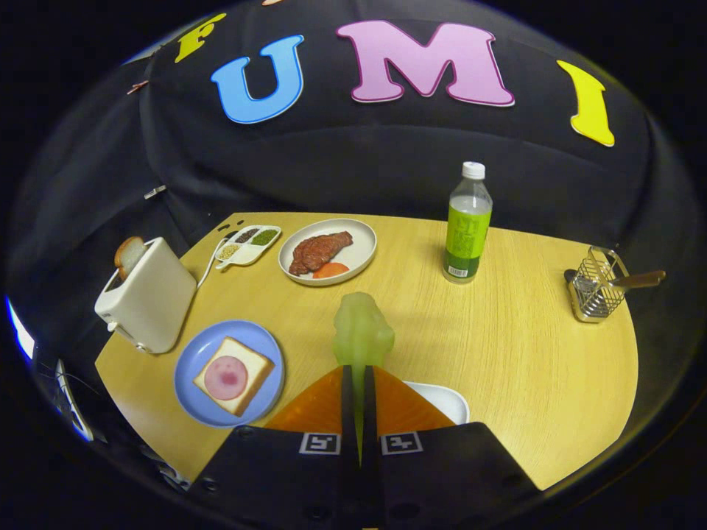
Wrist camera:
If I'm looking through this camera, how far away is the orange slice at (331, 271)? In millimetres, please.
Roughly 445 mm from the viewpoint.
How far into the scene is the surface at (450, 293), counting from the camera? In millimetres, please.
I'd estimate 367 mm.
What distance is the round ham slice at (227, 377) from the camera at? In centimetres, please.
26.8 cm, roughly.
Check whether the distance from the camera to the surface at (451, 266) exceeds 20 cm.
yes
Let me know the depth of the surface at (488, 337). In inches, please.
11.3 in from the camera.
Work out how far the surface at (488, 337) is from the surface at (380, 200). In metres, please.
That's roughly 0.474 m.
